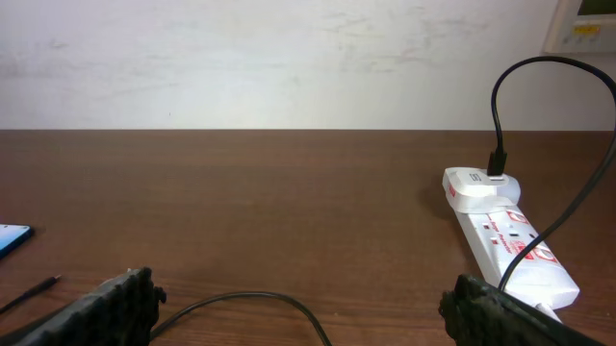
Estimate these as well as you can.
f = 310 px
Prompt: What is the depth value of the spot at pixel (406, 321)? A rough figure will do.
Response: 10 inches

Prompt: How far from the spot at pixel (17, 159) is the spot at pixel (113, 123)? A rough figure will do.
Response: 7 inches

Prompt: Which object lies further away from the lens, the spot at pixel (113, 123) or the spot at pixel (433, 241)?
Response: the spot at pixel (113, 123)

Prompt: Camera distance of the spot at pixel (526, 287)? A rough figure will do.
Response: 10 inches

